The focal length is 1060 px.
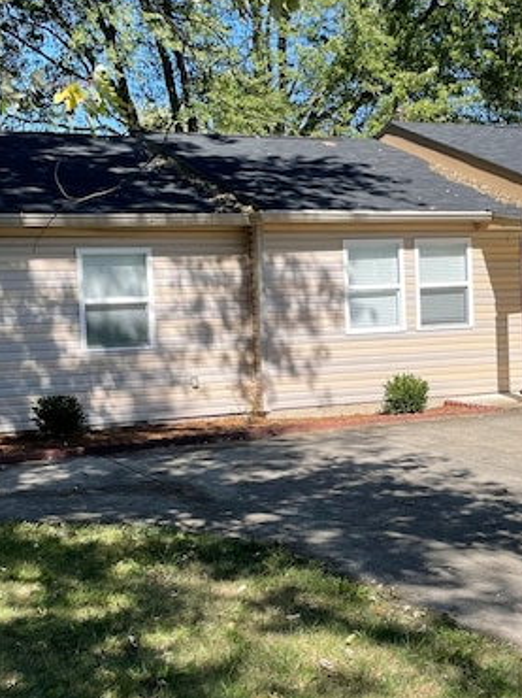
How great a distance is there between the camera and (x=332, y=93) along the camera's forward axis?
2811 centimetres

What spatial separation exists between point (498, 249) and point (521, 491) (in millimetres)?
7568

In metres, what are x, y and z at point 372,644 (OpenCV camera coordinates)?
(0.53, 1.42, 5.00)

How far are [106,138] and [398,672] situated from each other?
573 inches

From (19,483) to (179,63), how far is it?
16521mm

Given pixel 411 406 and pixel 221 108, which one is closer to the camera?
pixel 411 406

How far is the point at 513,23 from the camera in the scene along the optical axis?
27894mm

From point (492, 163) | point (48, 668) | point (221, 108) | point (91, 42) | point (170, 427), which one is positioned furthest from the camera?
point (221, 108)

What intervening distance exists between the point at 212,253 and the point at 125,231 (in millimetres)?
1232

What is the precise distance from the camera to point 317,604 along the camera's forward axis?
562 centimetres

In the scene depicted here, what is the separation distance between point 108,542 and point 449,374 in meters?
9.39

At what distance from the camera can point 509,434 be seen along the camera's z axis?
12.2 meters

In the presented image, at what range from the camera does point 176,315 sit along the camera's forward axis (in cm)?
1424

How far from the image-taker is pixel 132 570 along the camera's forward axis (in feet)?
20.5

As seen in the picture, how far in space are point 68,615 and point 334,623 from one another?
1357mm

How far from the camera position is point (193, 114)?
76.8 ft

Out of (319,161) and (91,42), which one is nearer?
(91,42)

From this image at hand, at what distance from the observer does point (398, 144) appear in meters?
20.7

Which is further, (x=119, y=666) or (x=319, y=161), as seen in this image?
(x=319, y=161)

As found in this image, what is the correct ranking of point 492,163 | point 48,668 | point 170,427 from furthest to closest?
point 492,163 → point 170,427 → point 48,668

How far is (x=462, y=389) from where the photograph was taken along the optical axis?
15.6 meters

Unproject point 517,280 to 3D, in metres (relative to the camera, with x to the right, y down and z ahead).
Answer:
(3.95, -1.06, 16.07)

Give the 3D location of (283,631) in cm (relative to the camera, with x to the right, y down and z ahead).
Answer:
(11, 139, 517)
